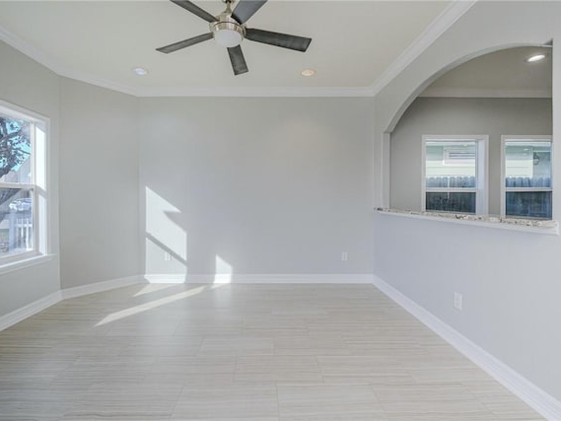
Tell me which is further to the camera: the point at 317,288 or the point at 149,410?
the point at 317,288

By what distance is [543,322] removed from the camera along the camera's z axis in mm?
1625

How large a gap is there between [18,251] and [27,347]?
1.16 metres

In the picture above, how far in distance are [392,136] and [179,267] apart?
142 inches

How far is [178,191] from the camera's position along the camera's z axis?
170 inches

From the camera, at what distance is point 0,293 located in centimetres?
286

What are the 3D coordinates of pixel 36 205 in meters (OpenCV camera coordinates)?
(-2.66, -0.05, 3.42)

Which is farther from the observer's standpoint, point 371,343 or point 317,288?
point 317,288

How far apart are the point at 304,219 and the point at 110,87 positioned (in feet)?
10.1

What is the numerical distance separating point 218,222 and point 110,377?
2.44m

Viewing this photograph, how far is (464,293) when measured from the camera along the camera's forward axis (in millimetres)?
2311

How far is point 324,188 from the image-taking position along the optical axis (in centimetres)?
427

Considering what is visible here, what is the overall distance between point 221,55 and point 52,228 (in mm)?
2710

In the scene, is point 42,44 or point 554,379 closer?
point 554,379

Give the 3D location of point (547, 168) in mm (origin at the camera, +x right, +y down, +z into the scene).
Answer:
(3975, -630, 4291)

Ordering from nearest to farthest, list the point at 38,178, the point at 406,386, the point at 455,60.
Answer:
the point at 406,386
the point at 455,60
the point at 38,178

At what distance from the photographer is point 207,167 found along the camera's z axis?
14.1ft

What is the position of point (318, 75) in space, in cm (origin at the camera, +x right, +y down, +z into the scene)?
(48, -166, 367)

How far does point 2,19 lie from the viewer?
264cm

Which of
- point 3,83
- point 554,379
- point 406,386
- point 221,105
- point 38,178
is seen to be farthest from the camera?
point 221,105

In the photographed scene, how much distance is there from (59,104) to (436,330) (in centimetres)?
470

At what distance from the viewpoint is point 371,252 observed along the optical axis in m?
4.27

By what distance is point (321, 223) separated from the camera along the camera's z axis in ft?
14.1
